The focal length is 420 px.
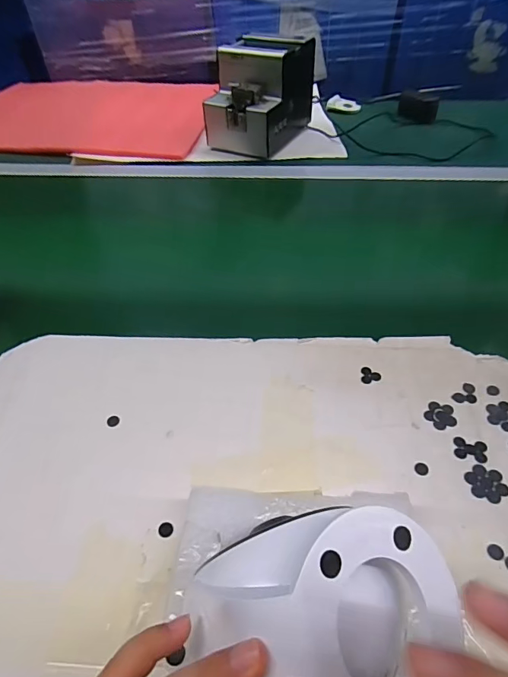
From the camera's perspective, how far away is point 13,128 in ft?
2.849

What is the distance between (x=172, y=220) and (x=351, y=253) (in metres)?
0.511

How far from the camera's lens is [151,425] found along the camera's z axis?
1.192 ft

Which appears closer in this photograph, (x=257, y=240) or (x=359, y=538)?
(x=359, y=538)

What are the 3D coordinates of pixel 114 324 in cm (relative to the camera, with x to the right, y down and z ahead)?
(-39.0, -3.9, 118.6)

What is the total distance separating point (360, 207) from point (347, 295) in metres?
0.243

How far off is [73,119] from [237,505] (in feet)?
3.088

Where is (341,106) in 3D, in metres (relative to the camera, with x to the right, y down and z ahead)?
(0.186, -0.497, 0.909)

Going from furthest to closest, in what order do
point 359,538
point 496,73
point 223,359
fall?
point 496,73 → point 223,359 → point 359,538

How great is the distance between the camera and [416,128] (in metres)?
0.796

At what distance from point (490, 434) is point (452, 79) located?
3.265 feet

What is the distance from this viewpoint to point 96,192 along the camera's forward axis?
3.537 feet

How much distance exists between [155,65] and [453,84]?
27.92 inches

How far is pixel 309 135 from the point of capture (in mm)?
800

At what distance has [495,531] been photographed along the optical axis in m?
0.300

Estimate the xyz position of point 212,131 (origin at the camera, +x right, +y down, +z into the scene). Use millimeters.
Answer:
(-73, -363, 744)

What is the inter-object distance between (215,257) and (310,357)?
2.881ft

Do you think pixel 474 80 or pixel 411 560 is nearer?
pixel 411 560

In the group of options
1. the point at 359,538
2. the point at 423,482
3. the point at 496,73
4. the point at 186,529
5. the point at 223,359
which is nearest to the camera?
the point at 359,538

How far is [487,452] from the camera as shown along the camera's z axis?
0.343 meters

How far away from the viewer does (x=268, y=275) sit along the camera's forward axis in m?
1.242

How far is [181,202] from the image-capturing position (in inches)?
46.29

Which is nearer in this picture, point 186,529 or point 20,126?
point 186,529
